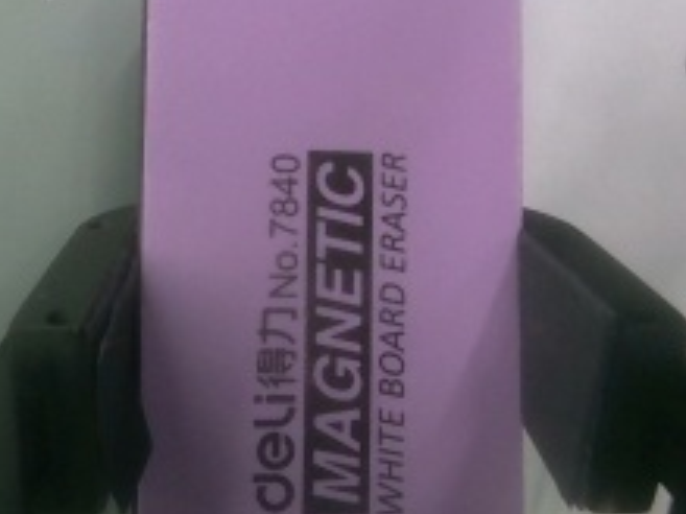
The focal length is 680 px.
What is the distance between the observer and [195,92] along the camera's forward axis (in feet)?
0.247

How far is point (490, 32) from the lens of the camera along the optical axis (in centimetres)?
8.2

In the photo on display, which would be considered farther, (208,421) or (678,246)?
(678,246)

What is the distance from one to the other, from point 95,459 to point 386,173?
0.145ft

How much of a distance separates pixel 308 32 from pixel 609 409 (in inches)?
2.00

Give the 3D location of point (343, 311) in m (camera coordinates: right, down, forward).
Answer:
(0.000, 0.006, 0.080)

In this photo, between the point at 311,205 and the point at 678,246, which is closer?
the point at 311,205

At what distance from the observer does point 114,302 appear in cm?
7.1

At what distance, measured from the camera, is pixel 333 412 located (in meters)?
0.081

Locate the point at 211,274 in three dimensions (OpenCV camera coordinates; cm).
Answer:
(-1.5, 0.2, 7.7)

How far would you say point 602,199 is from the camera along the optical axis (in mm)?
286

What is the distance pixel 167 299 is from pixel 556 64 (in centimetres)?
29.1

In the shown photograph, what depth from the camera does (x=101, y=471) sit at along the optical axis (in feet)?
0.221

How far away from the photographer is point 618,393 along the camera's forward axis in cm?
7.1

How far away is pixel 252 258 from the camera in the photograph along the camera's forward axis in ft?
0.255

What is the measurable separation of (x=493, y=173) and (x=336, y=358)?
29 mm

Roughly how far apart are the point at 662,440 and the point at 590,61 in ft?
0.933

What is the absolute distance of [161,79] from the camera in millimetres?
75

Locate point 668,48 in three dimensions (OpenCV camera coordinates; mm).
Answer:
(144, -93, 317)

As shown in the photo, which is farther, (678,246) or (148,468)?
(678,246)

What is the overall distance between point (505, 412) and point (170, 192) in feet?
0.157
